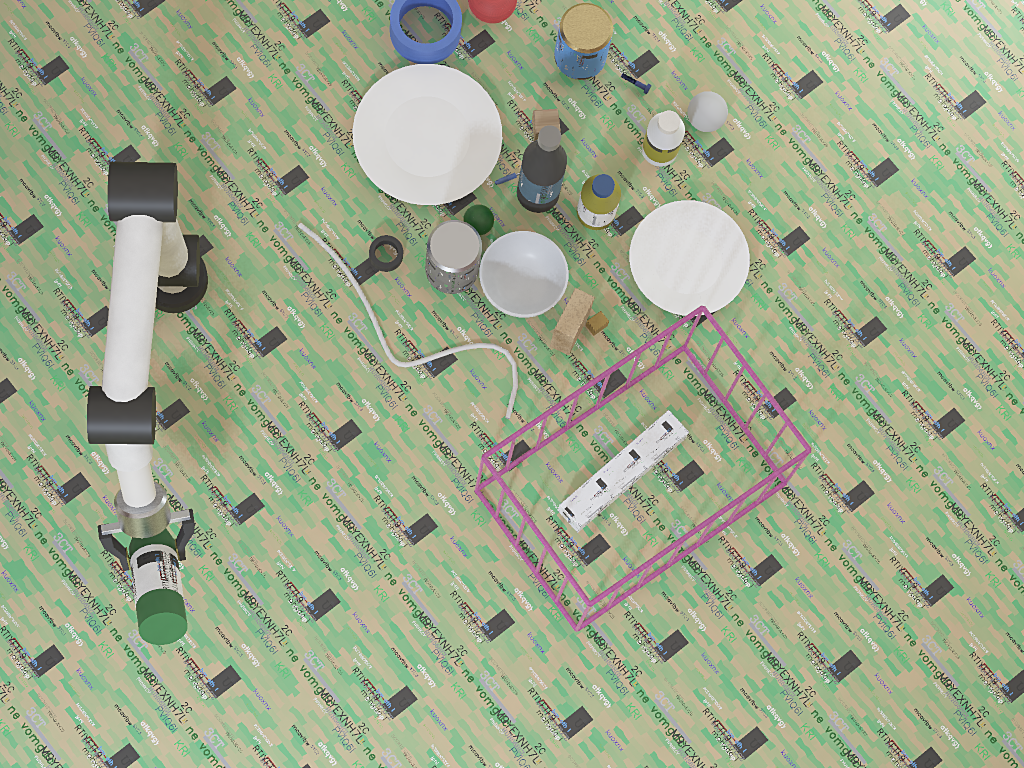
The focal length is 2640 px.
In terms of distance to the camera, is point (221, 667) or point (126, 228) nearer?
point (126, 228)

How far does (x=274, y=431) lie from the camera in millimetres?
3568

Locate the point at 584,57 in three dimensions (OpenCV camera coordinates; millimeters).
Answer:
(100, -450, 3632)

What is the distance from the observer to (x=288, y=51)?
3.705m

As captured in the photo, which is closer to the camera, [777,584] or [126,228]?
[126,228]

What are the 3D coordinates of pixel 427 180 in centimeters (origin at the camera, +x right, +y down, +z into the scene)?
(-11.7, -28.3, 366.3)

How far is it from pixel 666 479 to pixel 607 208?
377mm

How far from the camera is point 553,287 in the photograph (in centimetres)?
362.6

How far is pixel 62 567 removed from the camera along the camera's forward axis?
11.501 ft

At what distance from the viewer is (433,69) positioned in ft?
12.128

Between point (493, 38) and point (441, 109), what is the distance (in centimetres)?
13.2

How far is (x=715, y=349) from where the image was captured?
11.452 feet

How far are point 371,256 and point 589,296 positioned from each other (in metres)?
0.311

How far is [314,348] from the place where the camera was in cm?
360.0

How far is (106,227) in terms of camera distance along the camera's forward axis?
3.626 m

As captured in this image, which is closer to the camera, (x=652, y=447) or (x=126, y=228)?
(x=126, y=228)

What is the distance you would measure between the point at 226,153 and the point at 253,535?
1.778ft
